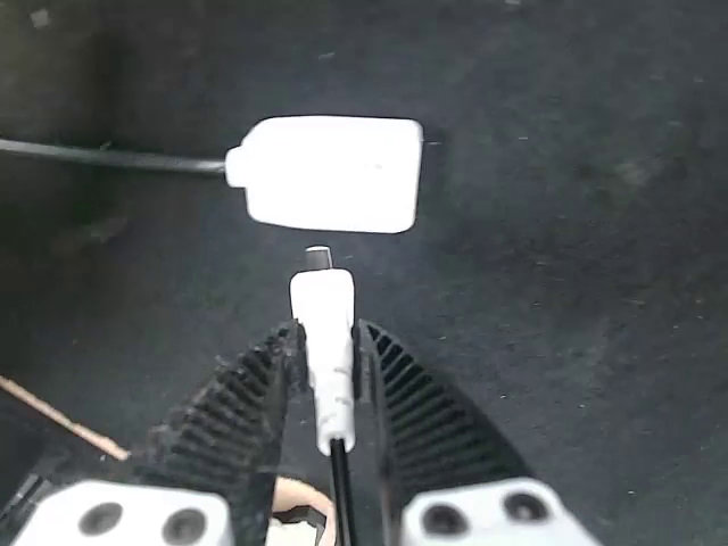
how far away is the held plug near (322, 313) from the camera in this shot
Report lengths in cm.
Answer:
around 12.6 centimeters
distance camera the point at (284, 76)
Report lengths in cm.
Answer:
around 15.3 centimeters
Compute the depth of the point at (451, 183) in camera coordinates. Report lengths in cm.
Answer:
around 16.7 centimeters
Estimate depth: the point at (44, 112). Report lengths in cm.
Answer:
around 16.4 centimeters
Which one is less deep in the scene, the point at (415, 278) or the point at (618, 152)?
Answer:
the point at (618, 152)
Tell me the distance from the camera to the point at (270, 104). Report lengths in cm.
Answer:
around 15.8 centimeters
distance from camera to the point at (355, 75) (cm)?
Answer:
around 15.1 centimeters
